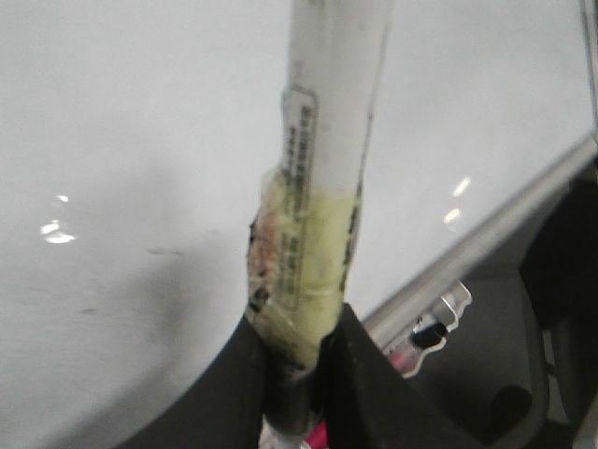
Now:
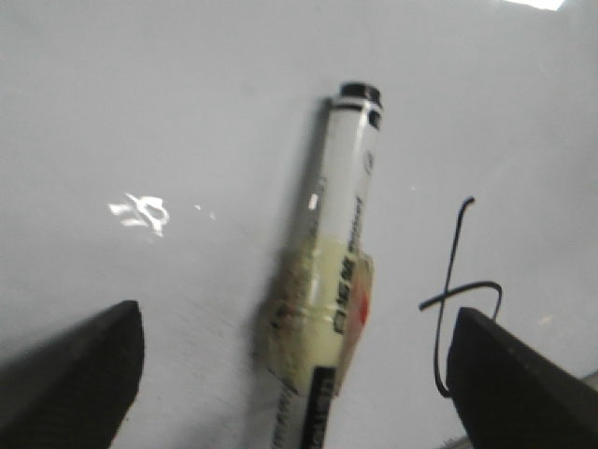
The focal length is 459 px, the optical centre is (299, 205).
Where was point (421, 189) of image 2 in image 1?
[225, 91]
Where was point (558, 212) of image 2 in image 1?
[392, 79]
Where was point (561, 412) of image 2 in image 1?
on the gripper
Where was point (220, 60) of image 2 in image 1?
out of view
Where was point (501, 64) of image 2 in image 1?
out of view
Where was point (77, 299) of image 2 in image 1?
out of view
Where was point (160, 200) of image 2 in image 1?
out of view
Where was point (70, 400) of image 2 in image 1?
on the gripper
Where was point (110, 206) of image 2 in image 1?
out of view
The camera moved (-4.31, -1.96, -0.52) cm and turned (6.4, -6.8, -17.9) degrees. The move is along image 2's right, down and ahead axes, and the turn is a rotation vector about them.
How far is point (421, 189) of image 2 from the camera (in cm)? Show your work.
Same point in image 1: (225, 91)
Lens distortion: small
With the camera's turn undone = (225, 91) rotated by (-6.4, 6.8, 17.9) degrees = (310, 136)
Disparity in x = 310 − 421 = -111 px
Pixels from centre = 310 − 299 = 11 px
Depth = (focal length × move right − pixels from centre × move ahead) ÷ disparity = (459 × (-4.31) − 11 × (-0.52)) ÷ (-111) = (-1978.29 − (-5.72)) ÷ (-111) = -1972.57 ÷ (-111) = 17.8 cm
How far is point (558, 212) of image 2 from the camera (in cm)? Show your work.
Same point in image 1: (392, 79)
Lens distortion: small
With the camera's turn undone = (392, 79) rotated by (-6.4, 6.8, 17.9) degrees = (474, 172)
Disparity in x = 474 − 558 = -84 px
Pixels from centre = 474 − 299 = 175 px
Depth = (focal length × move right − pixels from centre × move ahead) ÷ disparity = (459 × (-4.31) − 175 × (-0.52)) ÷ (-84) = (-1978.29 − (-91)) ÷ (-84) = -1887.29 ÷ (-84) = 22.5 cm
